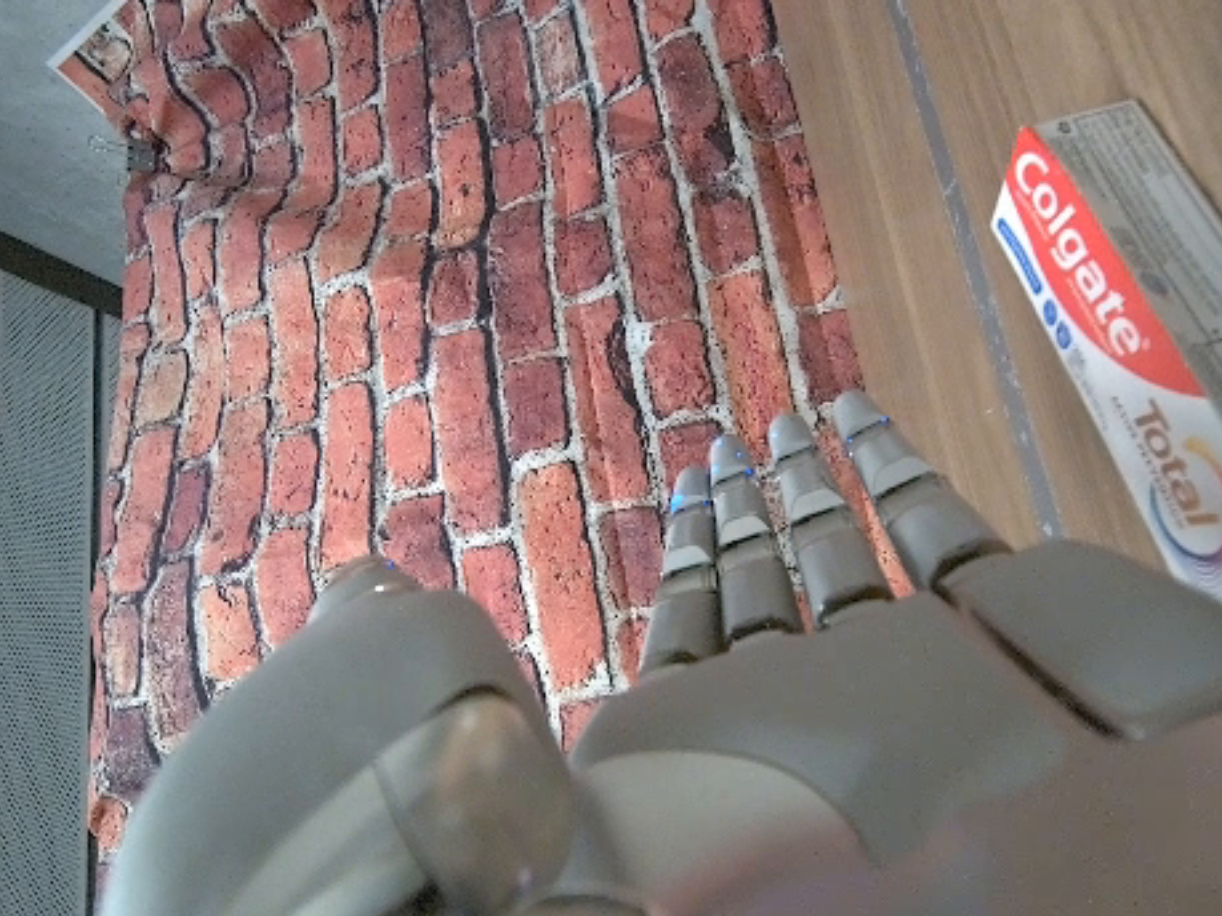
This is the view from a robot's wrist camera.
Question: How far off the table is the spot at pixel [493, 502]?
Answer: Relative to the table, the height of the spot at pixel [493, 502] is 35.1 cm.

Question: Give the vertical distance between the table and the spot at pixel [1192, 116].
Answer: Measured up from the table, the spot at pixel [1192, 116] is at 0.0 cm.

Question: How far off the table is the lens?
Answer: The lens's height over the table is 12.1 cm.

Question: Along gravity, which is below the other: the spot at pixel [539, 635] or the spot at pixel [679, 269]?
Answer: The one that's lower is the spot at pixel [679, 269].

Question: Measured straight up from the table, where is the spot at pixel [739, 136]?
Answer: The spot at pixel [739, 136] is 6.0 cm above the table.

